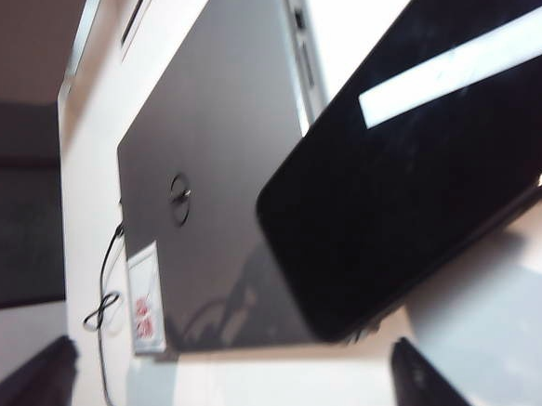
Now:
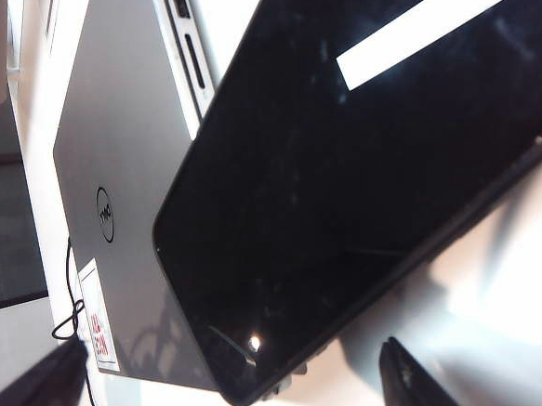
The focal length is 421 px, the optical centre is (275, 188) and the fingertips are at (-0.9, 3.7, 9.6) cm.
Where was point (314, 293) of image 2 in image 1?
[418, 241]
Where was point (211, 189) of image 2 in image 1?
[327, 160]
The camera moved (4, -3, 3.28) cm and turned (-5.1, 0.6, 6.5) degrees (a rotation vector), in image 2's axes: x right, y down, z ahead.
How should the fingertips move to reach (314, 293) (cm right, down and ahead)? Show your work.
In image 1: (418, 241)
Lens distortion: small
Without the rotation = (418, 241) rotated by (5.1, -0.6, -6.5) degrees = (415, 187)
Shift in y = 187 − 293 = -106 px
Pixels from centre = 187 − 188 = -1 px
Depth = (focal length × move down − pixels from centre × move ahead) ÷ shift = (421 × (-3) − (-1) × 3.28) ÷ (-106) = (-1263 − (-3.28)) ÷ (-106) = -1259.72 ÷ (-106) = 11.9 cm
Right of the camera = (x − centre x) × depth ÷ focal length = (314 − 275) × 11.9 ÷ 421 = 1.1 cm
Down from the camera = (y − centre y) × depth ÷ focal length = (293 − 188) × 11.9 ÷ 421 = 3.0 cm
Offset = (right, down, depth) − fingertips = (1.1, 3.0, 11.9) − (-0.9, 3.7, 9.6) = (2.0, -0.7, 2.3) cm
If I closed now, would that point be between the fingertips? no
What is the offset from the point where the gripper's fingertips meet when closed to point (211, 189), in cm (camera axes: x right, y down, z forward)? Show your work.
In image 1: (327, 160)
Lens distortion: small
Without the rotation = (327, 160) rotated by (5.1, -0.6, -6.5) degrees = (317, 117)
Shift in x = 317 − 211 = 106 px
Pixels from centre = 317 − 275 = 42 px
Depth = (focal length × move right − pixels from centre × move ahead) ÷ shift = (421 × 4 − 42 × 3.28) ÷ 106 = (1684 − 137.76) ÷ 106 = 1546.24 ÷ 106 = 14.6 cm
Right of the camera = (x − centre x) × depth ÷ focal length = (211 − 275) × 14.6 ÷ 421 = -2.2 cm
Down from the camera = (y − centre y) × depth ÷ focal length = (189 − 188) × 14.6 ÷ 421 = 0.0 cm
Offset = (right, down, depth) − fingertips = (-2.2, 0.0, 14.6) − (-0.9, 3.7, 9.6) = (-1.3, -3.7, 5.0) cm
If I closed now, would that point be between the fingertips? no
